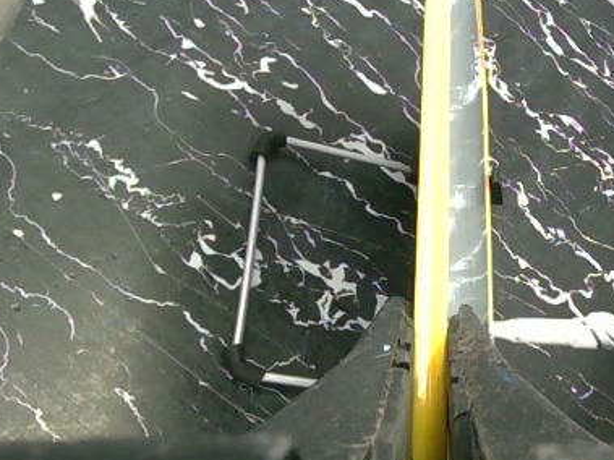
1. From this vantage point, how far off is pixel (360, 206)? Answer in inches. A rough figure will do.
18 in or so.
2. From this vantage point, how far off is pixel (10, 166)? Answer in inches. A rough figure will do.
15 in or so.
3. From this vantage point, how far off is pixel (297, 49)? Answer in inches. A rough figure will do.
19 in or so.
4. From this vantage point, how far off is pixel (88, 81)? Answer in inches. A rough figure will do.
16 in or so.
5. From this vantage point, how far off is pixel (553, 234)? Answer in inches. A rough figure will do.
20 in or so.
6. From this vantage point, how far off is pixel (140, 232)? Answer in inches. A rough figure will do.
15 in or so.
